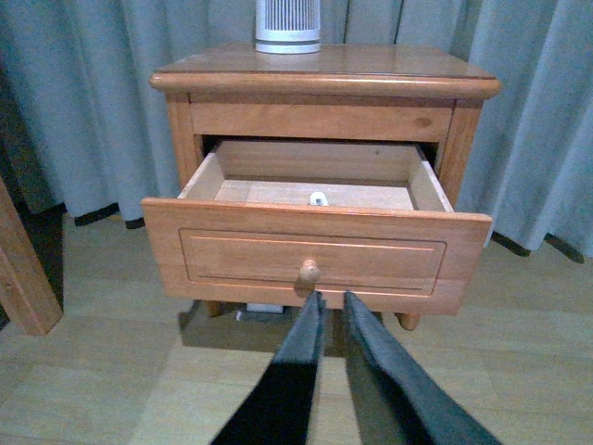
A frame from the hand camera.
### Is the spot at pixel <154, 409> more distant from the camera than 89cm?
no

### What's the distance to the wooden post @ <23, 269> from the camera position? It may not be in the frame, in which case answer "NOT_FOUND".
Approximately 67.7cm.

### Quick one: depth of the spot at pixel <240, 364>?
The depth is 69.2cm.

